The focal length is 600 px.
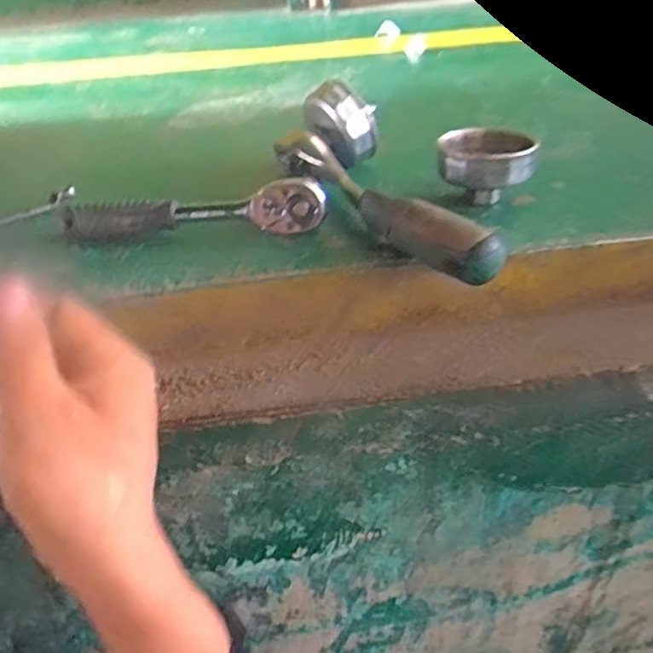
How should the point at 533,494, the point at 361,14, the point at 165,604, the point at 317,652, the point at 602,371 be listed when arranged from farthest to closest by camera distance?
the point at 361,14 → the point at 317,652 → the point at 533,494 → the point at 602,371 → the point at 165,604

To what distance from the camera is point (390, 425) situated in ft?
1.223

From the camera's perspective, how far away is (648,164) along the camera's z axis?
1.649ft

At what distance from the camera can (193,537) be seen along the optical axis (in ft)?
1.340

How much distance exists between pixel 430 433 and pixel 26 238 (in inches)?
12.49

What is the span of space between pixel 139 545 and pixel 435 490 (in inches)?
8.58

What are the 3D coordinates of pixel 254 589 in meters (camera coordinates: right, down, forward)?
(-0.054, 0.196, 0.448)

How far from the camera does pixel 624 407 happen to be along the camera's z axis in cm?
38.0

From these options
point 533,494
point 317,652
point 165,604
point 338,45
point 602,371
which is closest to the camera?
point 165,604

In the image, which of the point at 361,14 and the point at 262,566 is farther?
the point at 361,14

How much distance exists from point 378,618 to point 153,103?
2.105ft

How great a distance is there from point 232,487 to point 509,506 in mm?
197

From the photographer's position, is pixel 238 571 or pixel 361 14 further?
pixel 361 14

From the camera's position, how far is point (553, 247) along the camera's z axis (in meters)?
0.391

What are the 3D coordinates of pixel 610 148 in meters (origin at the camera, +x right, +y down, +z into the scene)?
(0.253, -0.158, 0.533)

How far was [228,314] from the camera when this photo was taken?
387 millimetres

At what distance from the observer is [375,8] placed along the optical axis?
1.326m

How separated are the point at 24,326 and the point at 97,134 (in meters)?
0.488

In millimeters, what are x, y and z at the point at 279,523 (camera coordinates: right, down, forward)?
(-32, 135, 409)

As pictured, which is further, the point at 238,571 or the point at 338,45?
the point at 338,45

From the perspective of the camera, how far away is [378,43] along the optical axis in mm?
1058

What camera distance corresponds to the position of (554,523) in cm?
43.9

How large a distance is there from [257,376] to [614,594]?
0.360m
